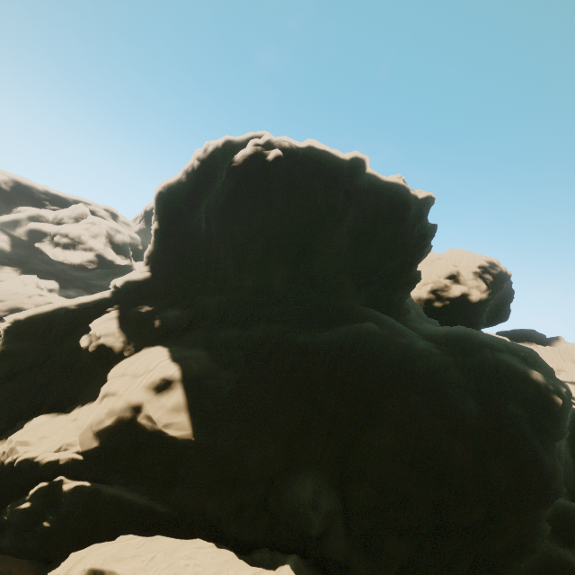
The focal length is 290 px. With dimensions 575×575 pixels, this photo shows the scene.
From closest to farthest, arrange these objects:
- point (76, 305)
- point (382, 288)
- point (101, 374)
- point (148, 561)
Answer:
point (148, 561), point (101, 374), point (76, 305), point (382, 288)

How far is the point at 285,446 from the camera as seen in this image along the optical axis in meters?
23.4

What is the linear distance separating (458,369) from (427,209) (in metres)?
25.9

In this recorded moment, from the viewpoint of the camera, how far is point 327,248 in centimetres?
3241

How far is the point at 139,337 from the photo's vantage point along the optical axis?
27.8 metres

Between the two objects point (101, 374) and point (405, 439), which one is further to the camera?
point (101, 374)

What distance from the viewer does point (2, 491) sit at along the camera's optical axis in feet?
69.2

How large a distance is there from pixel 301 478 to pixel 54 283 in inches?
2922

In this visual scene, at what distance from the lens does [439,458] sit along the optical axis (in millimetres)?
19906

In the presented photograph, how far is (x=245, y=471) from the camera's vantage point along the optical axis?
69.6 ft

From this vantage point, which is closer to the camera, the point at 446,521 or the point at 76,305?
the point at 446,521

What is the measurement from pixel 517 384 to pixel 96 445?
31594 millimetres

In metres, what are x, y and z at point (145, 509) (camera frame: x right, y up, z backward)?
(-9.76, -15.34, -19.83)

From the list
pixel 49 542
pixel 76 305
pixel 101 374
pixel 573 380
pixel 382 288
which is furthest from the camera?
pixel 573 380

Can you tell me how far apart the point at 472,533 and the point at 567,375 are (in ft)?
224

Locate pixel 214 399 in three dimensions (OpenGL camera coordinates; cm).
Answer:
(-589, -900, -2314)

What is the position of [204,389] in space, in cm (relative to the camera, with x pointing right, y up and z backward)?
(-681, -836, -2356)

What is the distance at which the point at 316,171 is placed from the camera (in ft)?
101

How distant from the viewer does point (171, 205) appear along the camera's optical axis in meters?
32.2

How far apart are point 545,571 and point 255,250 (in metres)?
36.1

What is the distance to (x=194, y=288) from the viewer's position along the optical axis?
32938 millimetres

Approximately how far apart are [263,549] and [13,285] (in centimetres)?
7053

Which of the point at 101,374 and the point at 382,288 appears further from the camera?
the point at 382,288
